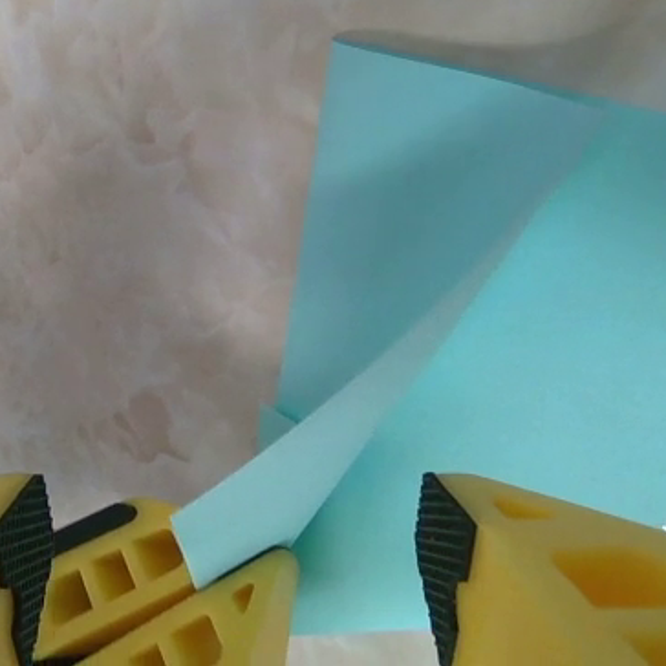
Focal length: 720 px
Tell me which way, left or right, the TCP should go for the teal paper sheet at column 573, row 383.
I'm going with right.

